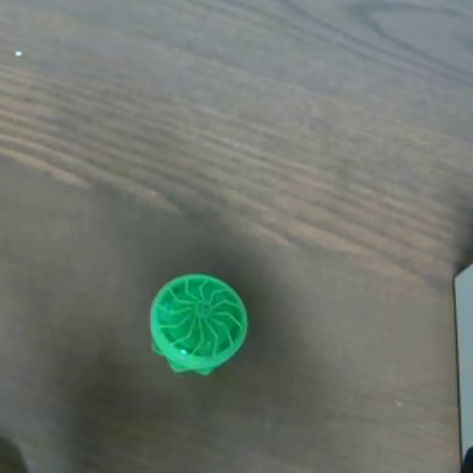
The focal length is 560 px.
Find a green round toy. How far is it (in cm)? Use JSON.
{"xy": [199, 312], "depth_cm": 29.5}
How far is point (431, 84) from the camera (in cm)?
43.8
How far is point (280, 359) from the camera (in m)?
0.318
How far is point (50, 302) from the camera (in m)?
0.314
